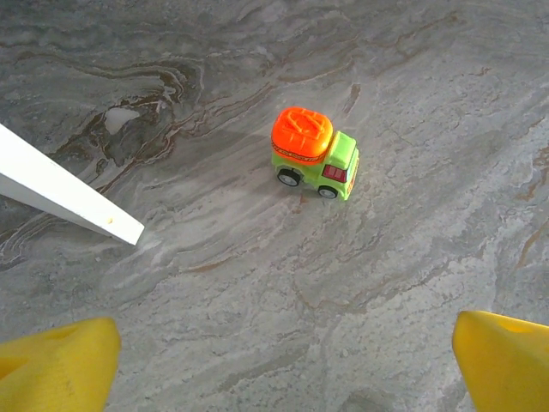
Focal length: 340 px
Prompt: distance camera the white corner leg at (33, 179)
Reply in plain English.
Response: The scene depth at the white corner leg at (33, 179) is 10.7 centimeters.

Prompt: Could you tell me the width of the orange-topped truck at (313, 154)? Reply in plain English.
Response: The orange-topped truck at (313, 154) has a width of 4.7 centimeters.

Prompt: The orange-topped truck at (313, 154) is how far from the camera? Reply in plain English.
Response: The depth of the orange-topped truck at (313, 154) is 16.4 centimeters.

